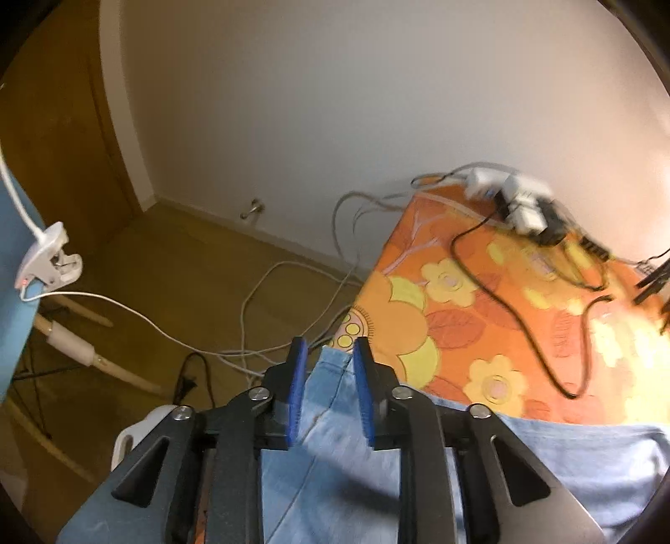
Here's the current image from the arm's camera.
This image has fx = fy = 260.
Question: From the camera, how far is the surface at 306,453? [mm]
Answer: 133 millimetres.

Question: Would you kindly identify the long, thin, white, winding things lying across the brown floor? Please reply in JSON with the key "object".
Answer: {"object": "cables"}

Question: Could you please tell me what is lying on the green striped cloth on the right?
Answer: The cloth is orange and floral, not green striped; cables and plugs lie on it.

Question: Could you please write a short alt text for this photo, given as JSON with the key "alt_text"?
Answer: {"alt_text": "A gripper's two dark fingers above light blue fabric, with a floral surface, tangled cables and a plain wall beyond"}

